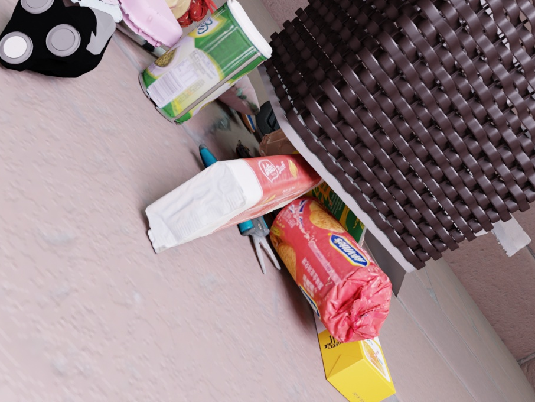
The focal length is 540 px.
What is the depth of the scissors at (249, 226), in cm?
55.8
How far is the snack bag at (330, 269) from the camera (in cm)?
53.3
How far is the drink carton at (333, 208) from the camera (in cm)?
62.9
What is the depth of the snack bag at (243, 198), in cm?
45.9
